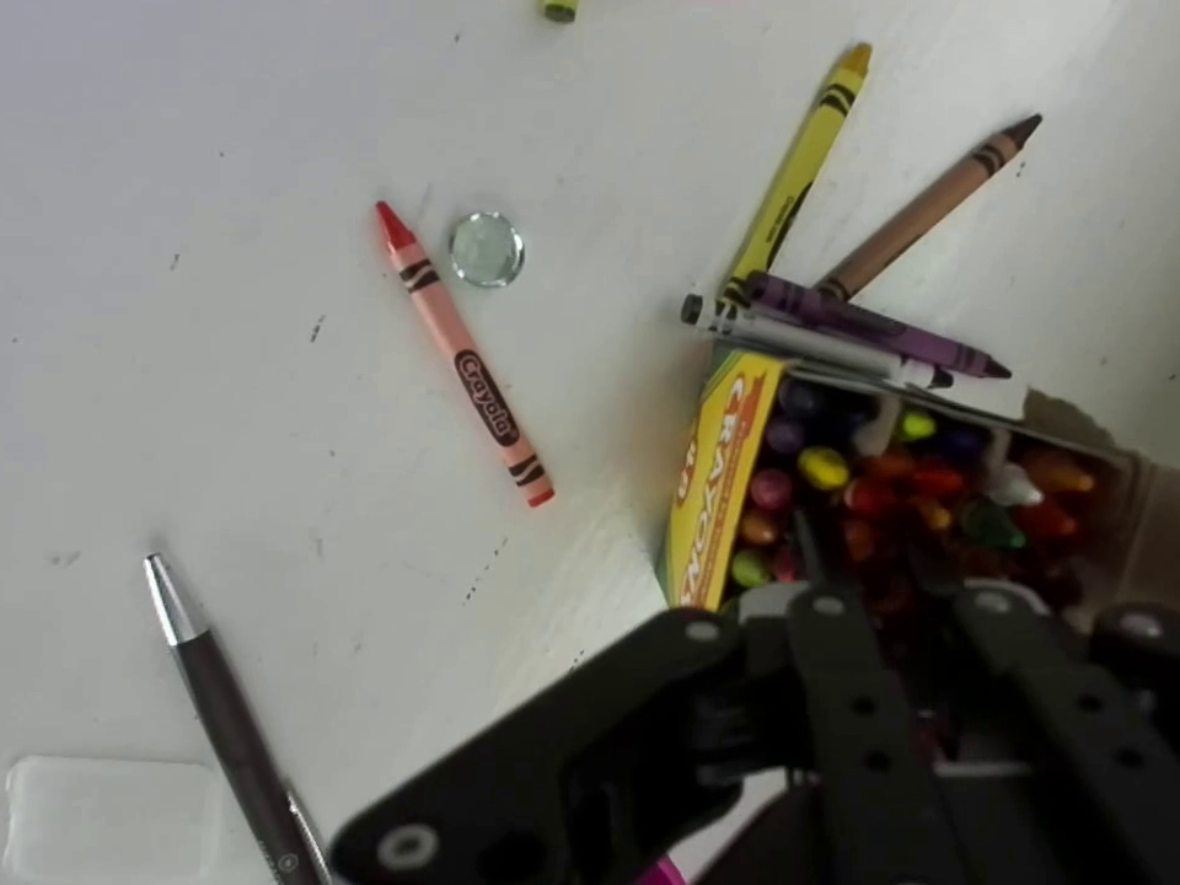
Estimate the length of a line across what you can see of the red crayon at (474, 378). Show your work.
Real size: about 9.2 cm
Opposite edges: (377, 202), (543, 503)
Size in pixels = sqrt((543 - 377)^2 + (503 - 202)^2) = 344 px
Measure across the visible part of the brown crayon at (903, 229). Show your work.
Real size: about 8.1 cm
Opposite edges: (830, 293), (1037, 114)
Size in pixels = sqrt((1037 - 830)^2 + (293 - 114)^2) = 274 px
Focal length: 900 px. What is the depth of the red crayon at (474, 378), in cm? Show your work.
Depth = focal length * real size / size in pixels = 900 * 9.2 / 344 = 24.1 cm
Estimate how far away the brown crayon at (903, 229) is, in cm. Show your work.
Depth = focal length * real size / size in pixels = 900 * 8.1 / 274 = 26.6 cm
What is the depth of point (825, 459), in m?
0.177
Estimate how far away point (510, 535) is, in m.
0.262
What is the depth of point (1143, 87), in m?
0.270
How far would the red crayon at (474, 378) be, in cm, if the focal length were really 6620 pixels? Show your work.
Depth = focal length * real size / size in pixels = 6620 * 9.2 / 344 = 177.0 cm
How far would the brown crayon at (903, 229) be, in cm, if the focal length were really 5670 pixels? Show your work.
Depth = focal length * real size / size in pixels = 5670 * 8.1 / 274 = 167.6 cm
